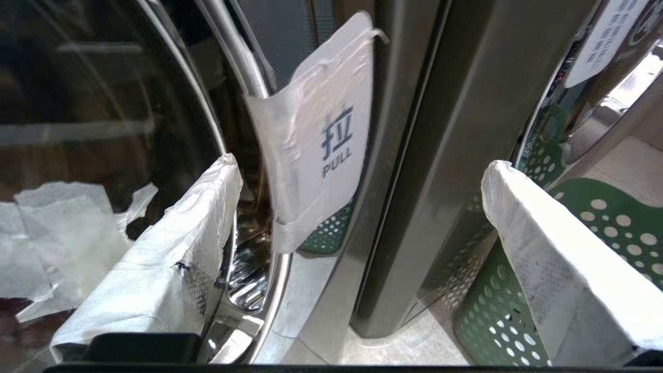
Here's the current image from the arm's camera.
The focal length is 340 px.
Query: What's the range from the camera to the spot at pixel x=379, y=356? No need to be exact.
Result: ~0.64 meters.
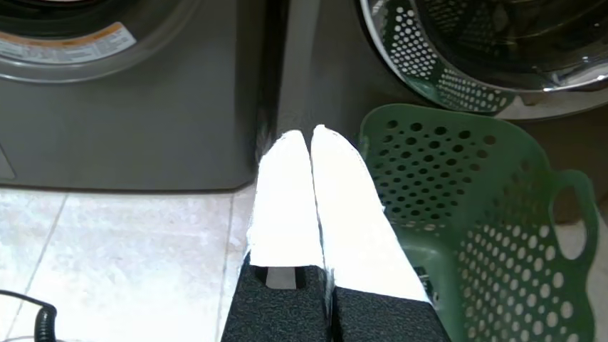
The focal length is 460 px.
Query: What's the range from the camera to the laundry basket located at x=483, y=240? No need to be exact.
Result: ~0.80 meters.
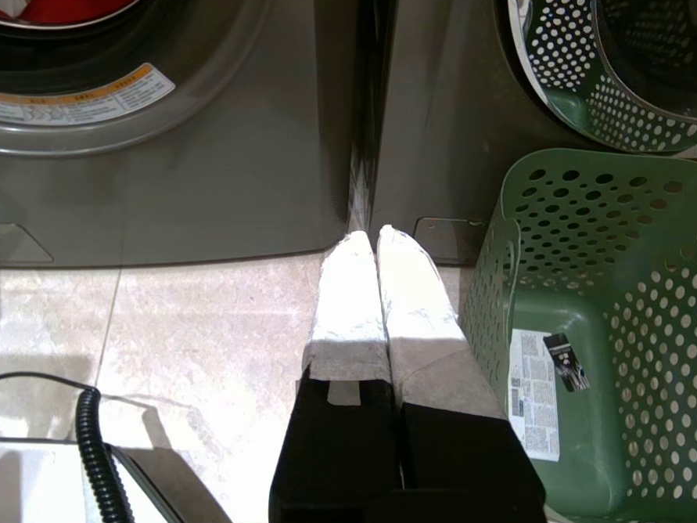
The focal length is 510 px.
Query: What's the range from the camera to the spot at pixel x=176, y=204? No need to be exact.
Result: ~0.67 meters.
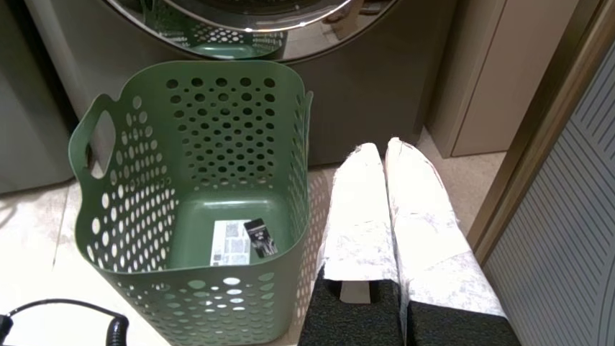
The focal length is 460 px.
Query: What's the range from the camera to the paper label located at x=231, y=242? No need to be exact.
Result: ~0.89 meters.
